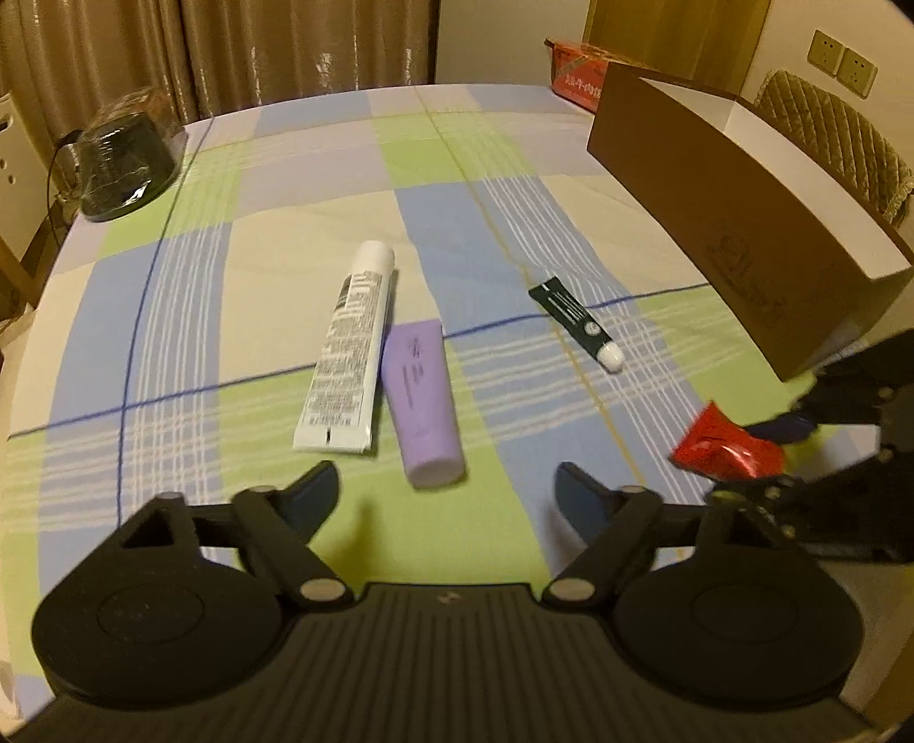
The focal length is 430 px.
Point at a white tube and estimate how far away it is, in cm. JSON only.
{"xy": [335, 422], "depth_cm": 21.3}
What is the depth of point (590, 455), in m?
0.22
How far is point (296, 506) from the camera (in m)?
0.11
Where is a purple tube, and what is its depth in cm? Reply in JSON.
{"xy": [414, 367], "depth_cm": 22.7}
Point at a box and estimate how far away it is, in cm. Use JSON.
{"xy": [804, 262], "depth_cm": 21.7}
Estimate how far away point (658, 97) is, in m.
0.30
